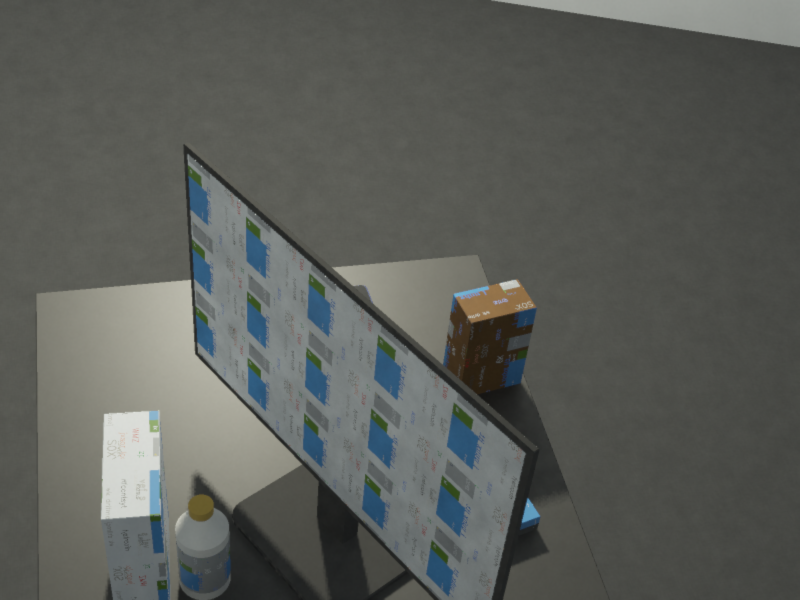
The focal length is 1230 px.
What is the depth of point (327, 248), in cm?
315.4
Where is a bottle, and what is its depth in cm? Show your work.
Position in the image: (203, 549)
Opposite edges: (177, 549), (229, 545)
Apparent span = √((229 − 177)² + (549 − 545)²) = 52 px
True span ≈ 6.2 cm
Distance from the camera = focal length × true span / apparent span = 1230 × 6.2 / 52 = 146.7 cm
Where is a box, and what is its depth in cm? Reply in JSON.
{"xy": [135, 507], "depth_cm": 137.3}
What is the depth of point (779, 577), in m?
2.534
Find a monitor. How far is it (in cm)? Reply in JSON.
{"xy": [348, 418], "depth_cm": 142.2}
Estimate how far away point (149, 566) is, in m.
1.432
